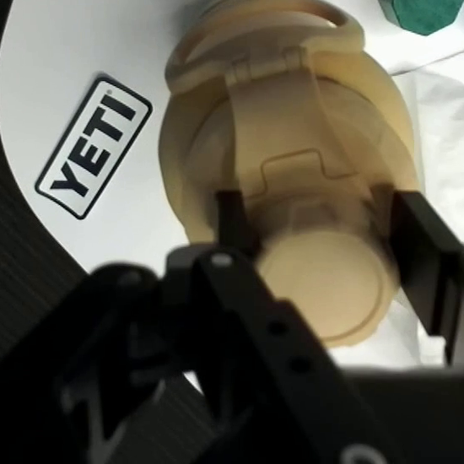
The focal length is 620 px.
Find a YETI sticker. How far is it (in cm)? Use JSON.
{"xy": [99, 137], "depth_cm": 43.2}
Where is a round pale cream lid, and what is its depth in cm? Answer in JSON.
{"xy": [327, 271], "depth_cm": 15.6}
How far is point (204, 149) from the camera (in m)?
0.192
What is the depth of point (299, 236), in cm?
15.3
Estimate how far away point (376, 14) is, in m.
0.390
